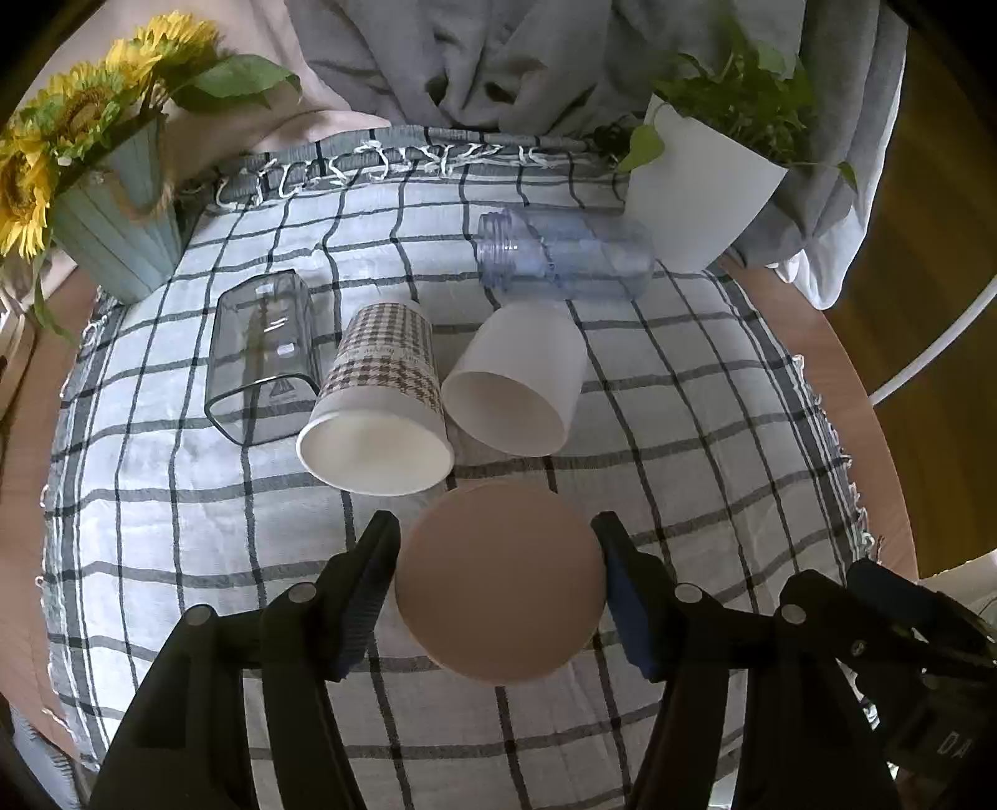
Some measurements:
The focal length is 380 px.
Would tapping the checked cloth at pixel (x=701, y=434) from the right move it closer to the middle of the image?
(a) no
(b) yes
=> (b)
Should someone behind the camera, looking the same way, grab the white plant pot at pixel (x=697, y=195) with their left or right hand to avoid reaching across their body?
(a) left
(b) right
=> (b)
